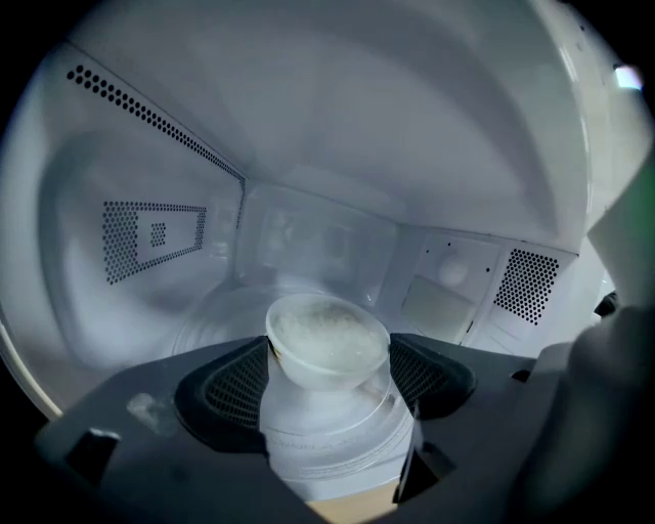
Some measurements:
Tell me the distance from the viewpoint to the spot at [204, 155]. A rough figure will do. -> 98 mm.
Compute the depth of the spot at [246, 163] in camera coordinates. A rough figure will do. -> 156 mm.
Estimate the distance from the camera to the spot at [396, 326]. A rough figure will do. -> 231 mm.
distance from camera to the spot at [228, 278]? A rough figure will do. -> 215 mm.
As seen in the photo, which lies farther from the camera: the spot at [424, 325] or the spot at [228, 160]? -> The spot at [424, 325].
